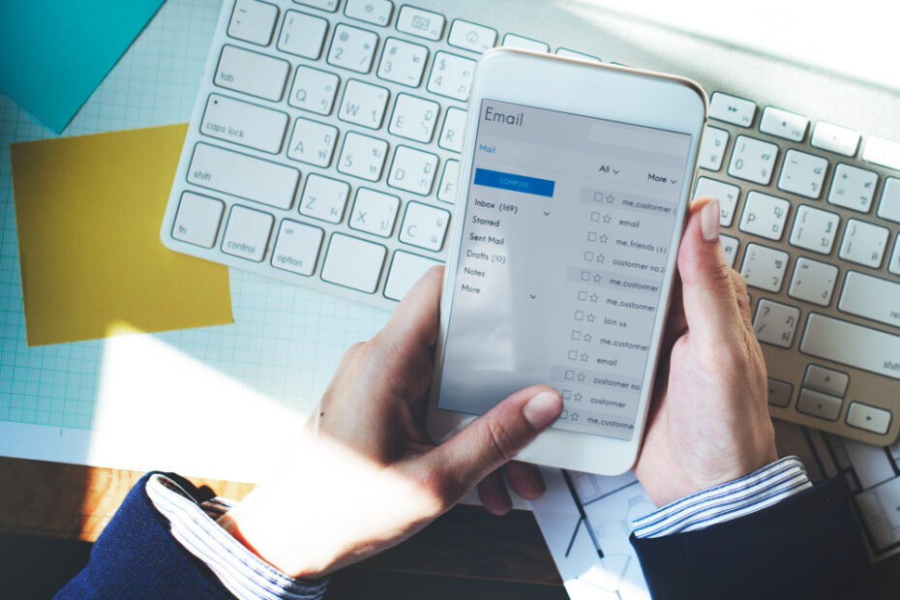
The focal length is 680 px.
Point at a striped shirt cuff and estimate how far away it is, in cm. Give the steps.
Position in the image: (727, 500)
Endpoints: (634, 533), (804, 471)
Apparent span = √((804 - 634)² + (533 - 471)²) = 181 px
True span ≈ 5.9 cm
Distance = focal length × true span / apparent span = 680 × 5.9 / 181 = 22.2 cm
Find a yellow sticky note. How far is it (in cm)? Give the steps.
Position in the image: (106, 239)
Endpoints: (56, 140), (153, 330)
Apparent span = √((153 - 56)² + (330 - 140)²) = 213 px
True span ≈ 8.2 cm
Distance = focal length × true span / apparent span = 680 × 8.2 / 213 = 26.2 cm
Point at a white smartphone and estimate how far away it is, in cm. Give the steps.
Position in the image: (564, 249)
Endpoints: (538, 461), (590, 63)
Apparent span = √((590 - 538)² + (461 - 63)²) = 401 px
True span ≈ 12.4 cm
Distance = focal length × true span / apparent span = 680 × 12.4 / 401 = 21.0 cm
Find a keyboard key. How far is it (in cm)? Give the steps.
Position in the image: (243, 176)
Endpoints: (191, 161), (295, 191)
Apparent span = √((295 - 191)² + (191 - 161)²) = 108 px
True span ≈ 4.0 cm
Distance = focal length × true span / apparent span = 680 × 4.0 / 108 = 25.2 cm
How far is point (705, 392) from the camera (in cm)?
21.3
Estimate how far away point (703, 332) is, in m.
0.21
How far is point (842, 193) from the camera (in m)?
0.24
